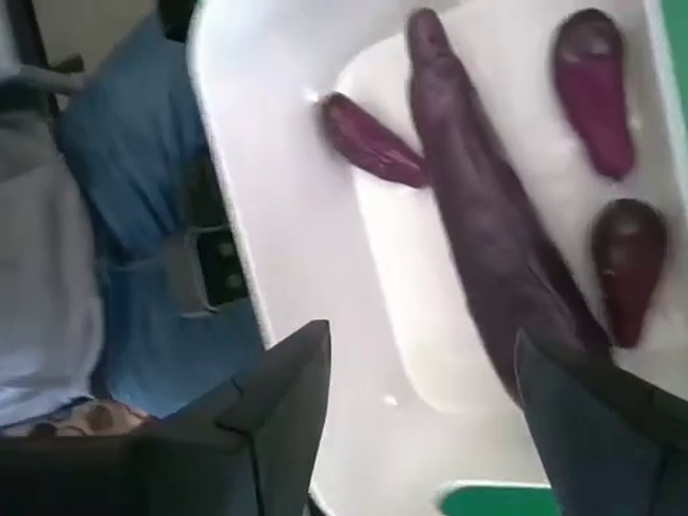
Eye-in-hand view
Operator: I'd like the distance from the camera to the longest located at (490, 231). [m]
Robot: 0.162 meters
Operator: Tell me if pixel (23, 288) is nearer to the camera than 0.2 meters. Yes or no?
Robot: No
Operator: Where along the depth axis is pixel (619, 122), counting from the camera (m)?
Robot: 0.153 meters
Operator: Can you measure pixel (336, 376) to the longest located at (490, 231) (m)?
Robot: 0.083 meters
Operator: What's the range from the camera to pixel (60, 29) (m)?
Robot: 1.566 meters
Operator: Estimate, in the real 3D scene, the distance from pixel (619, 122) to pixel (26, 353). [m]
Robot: 0.641 meters
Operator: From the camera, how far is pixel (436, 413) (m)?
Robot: 0.215 meters
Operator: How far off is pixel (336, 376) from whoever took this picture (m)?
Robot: 0.187 meters
